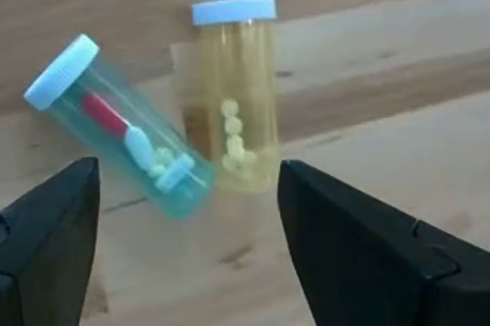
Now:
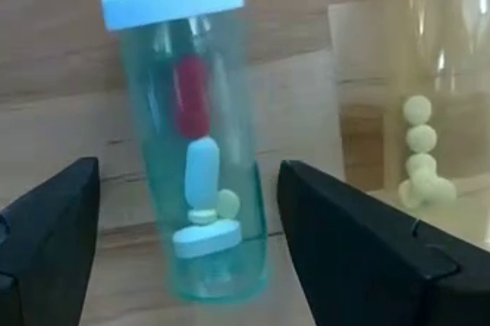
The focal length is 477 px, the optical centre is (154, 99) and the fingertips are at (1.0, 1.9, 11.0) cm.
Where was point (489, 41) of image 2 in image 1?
[257, 69]
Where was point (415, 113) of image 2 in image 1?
[228, 110]
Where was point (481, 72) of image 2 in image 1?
[258, 85]
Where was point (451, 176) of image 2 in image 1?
[252, 149]
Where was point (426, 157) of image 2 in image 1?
[237, 138]
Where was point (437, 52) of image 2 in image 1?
[234, 73]
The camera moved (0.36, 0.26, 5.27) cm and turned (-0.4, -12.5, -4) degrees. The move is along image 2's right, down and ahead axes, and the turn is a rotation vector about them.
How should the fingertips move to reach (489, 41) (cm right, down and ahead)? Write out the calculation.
In image 1: (257, 69)
Lens distortion: small
With the camera's turn undone = (257, 69) rotated by (0.4, 12.5, 4) degrees = (375, 75)
Disparity in x = 375 - 489 = -114 px
Pixels from centre = 375 - 154 = 221 px
Depth = (focal length * move right - pixels from centre * move ahead) / disparity = (477 * 0.36 - 221 * 5.27) / (-114) = (171.72 - 1164.67) / (-114) = -992.95 / (-114) = 8.7 cm
Right of the camera = (x - centre x) * depth / focal length = (489 - 154) * 8.7 / 477 = 6.1 cm
Down from the camera = (y - centre y) * depth / focal length = (41 - 99) * 8.7 / 477 = -1.1 cm
From the fingertips = (right, down, depth) - fingertips = (6.1, -1.1, 8.7) - (1.0, 1.9, 11.0) = (5.1, -3.0, -2.3) cm
If I closed now, would that point be between the fingertips? no
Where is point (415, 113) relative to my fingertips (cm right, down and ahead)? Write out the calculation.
In image 1: (228, 110)
Lens distortion: small
With the camera's turn undone = (228, 110) rotated by (0.4, 12.5, 4) degrees = (339, 116)
Disparity in x = 339 - 415 = -76 px
Pixels from centre = 339 - 154 = 185 px
Depth = (focal length * move right - pixels from centre * move ahead) / disparity = (477 * 0.36 - 185 * 5.27) / (-76) = (171.72 - 974.95) / (-76) = -803.23 / (-76) = 10.6 cm
Right of the camera = (x - centre x) * depth / focal length = (415 - 154) * 10.6 / 477 = 5.8 cm
Down from the camera = (y - centre y) * depth / focal length = (113 - 99) * 10.6 / 477 = 0.3 cm
From the fingertips = (right, down, depth) - fingertips = (5.8, 0.3, 10.6) - (1.0, 1.9, 11.0) = (4.8, -1.6, -0.4) cm
If I closed now, would that point be between the fingertips? maybe
